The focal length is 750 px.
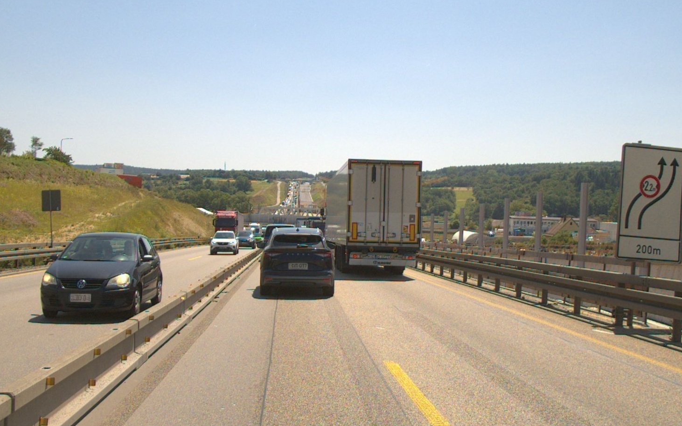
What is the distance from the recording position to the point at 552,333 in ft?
40.0

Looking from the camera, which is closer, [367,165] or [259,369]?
[259,369]

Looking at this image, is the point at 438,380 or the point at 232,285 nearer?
the point at 438,380

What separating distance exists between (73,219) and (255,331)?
6619 centimetres

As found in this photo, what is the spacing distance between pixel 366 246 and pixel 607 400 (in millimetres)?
18871

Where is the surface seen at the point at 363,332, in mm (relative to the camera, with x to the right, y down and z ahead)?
(354, 1776, 11712)

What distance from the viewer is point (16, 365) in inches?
329

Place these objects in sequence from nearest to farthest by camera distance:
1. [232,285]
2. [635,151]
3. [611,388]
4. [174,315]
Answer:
[611,388], [174,315], [635,151], [232,285]

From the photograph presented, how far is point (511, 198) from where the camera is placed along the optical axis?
126 feet

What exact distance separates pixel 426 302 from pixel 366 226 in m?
9.33

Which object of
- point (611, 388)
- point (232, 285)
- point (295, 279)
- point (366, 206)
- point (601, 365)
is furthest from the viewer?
point (366, 206)

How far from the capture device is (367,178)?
26.1m

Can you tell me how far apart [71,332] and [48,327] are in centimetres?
66

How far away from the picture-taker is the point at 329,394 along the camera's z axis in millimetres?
7167

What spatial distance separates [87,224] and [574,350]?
6436 centimetres

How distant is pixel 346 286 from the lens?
69.9 ft

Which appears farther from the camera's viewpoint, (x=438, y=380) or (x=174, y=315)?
(x=174, y=315)

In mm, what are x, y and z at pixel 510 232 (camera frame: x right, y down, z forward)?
(8546, 939, 38427)

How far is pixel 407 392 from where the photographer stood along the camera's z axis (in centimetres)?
725

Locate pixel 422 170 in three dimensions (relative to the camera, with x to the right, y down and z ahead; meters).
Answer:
(2.80, -1.39, 26.22)

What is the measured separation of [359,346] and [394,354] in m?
0.77

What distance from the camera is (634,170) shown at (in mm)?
13860

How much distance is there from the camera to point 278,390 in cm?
729
